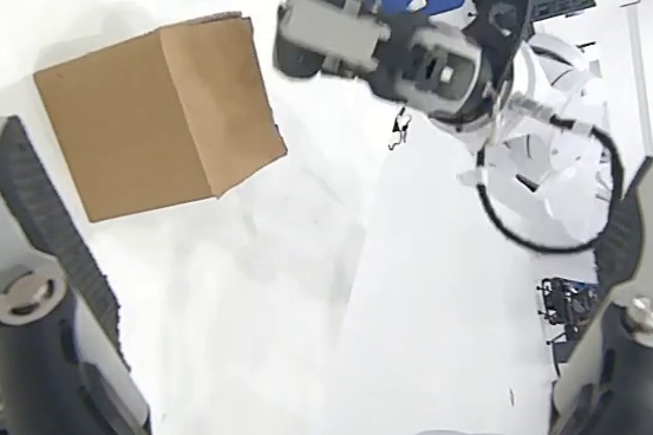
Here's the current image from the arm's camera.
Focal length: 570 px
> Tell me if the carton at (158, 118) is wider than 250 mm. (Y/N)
N
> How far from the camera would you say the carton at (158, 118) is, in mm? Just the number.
258
